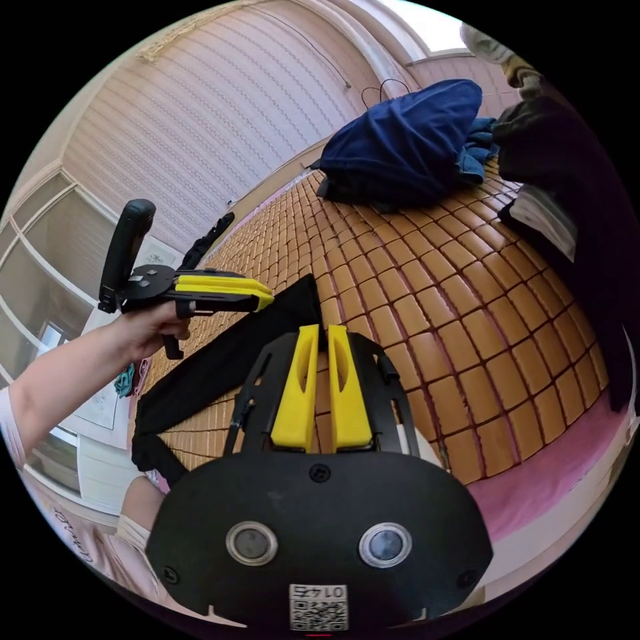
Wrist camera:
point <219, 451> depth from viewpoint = 19.6 cm.
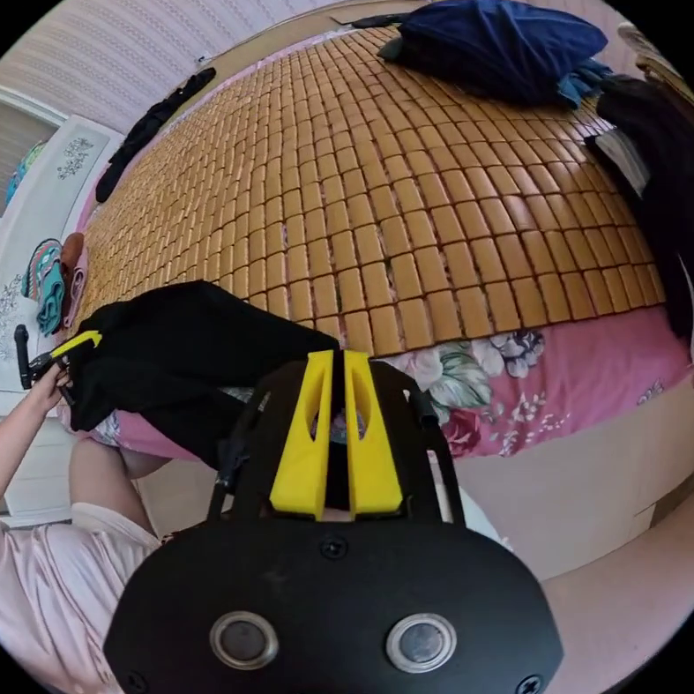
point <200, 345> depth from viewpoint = 24.9 cm.
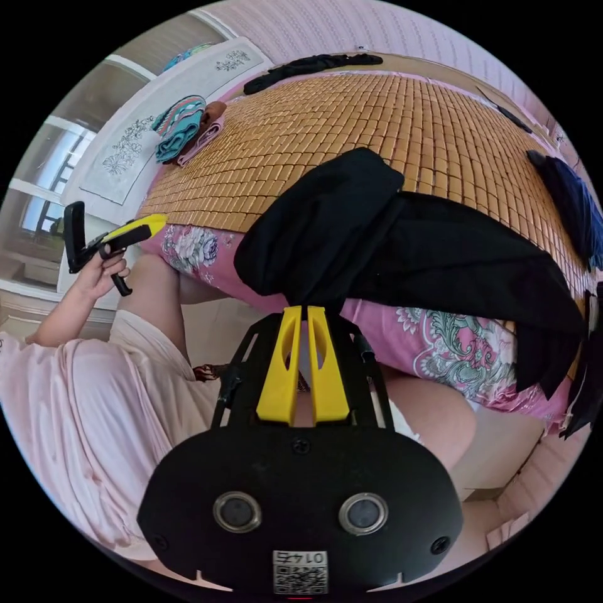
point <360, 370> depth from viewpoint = 7.4 cm.
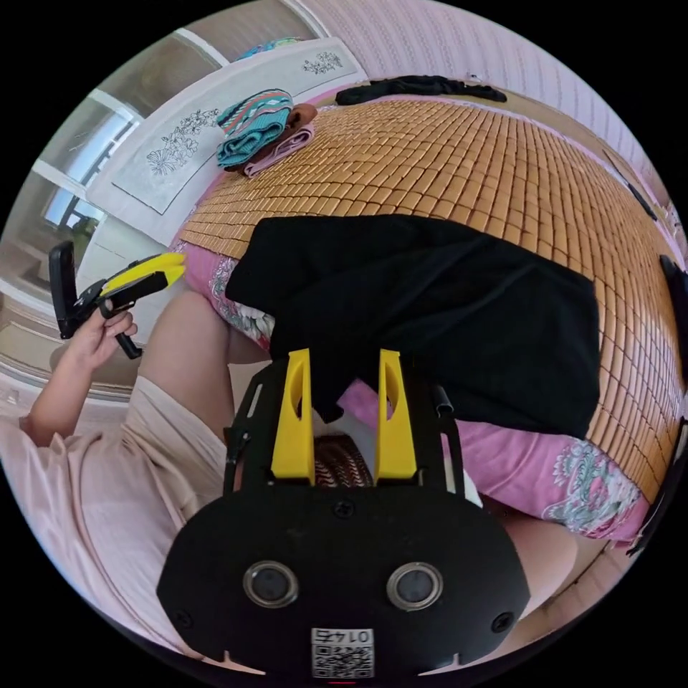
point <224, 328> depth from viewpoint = 39.6 cm.
